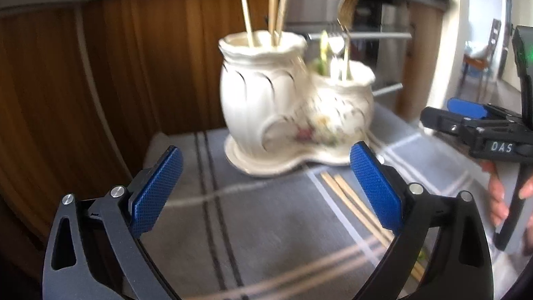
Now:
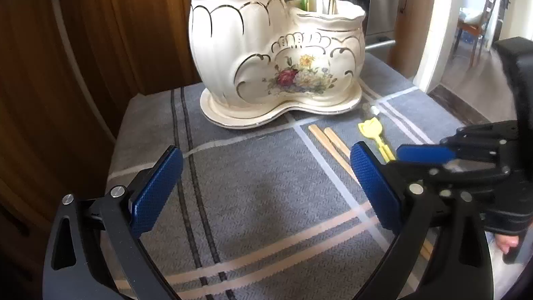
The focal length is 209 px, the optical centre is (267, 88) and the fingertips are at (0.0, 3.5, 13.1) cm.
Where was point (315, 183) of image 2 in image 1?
[325, 222]
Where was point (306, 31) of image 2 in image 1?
[324, 96]
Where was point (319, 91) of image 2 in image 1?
[332, 145]
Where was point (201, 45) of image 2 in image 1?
[235, 105]
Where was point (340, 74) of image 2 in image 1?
[351, 131]
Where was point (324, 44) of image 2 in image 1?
[339, 107]
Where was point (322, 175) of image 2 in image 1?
[332, 215]
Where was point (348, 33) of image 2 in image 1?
[360, 97]
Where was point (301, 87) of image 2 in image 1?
[317, 141]
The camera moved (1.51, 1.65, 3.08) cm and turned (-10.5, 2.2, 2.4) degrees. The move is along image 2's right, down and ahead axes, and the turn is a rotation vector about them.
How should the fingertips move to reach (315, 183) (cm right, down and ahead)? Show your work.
Same point in image 1: (325, 222)
Lens distortion: too large to triangulate
Depth ≈ 16.3 cm
Right of the camera ≈ 4.1 cm
Down from the camera ≈ 8.2 cm
Offset = (right, down, depth) - fingertips = (4.1, 8.2, 16.3) - (0.0, 3.5, 13.1) = (4.1, 4.7, 3.2) cm
If I closed now, would that point be between the fingertips? no
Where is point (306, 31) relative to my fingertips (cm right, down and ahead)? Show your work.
Same point in image 1: (324, 96)
Lens distortion: too large to triangulate
Depth ≈ 17.1 cm
Right of the camera ≈ 3.3 cm
Down from the camera ≈ -4.8 cm
Offset = (right, down, depth) - fingertips = (3.3, -4.8, 17.1) - (0.0, 3.5, 13.1) = (3.3, -8.3, 4.0) cm
If I closed now, would that point be between the fingertips? no
